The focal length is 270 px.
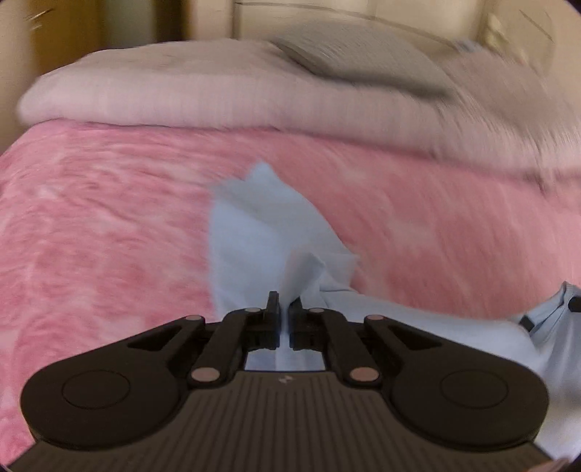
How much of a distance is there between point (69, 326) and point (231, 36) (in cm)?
176.3

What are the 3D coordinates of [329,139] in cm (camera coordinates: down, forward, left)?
(-17.0, 45.3, -7.6)

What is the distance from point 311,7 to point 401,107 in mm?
1428

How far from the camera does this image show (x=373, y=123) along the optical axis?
1.425 feet

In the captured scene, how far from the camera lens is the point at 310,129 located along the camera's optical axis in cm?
44.5

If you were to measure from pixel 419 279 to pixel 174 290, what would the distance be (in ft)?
0.843

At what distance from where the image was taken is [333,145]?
44.0cm

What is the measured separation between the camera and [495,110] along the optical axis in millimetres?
469

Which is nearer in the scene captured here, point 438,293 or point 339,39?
point 438,293

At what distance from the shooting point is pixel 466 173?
45.1 centimetres

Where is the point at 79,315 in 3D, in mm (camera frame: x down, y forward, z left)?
(78, 207, 208)

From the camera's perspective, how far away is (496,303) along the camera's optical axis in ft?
0.843

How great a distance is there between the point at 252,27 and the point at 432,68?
1.374 meters

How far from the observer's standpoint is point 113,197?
31.9 centimetres

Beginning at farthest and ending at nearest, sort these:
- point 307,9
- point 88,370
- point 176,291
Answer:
point 307,9, point 176,291, point 88,370

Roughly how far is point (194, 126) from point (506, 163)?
65.3 cm

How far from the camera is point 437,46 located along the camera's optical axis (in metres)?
1.320

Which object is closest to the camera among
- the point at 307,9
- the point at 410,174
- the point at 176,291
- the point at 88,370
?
the point at 88,370

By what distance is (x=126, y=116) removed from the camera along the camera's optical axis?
408 mm

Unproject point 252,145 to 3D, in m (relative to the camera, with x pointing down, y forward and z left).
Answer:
(-0.146, 0.415, 0.054)

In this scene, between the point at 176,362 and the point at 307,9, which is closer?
the point at 176,362

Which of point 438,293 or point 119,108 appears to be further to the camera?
point 119,108
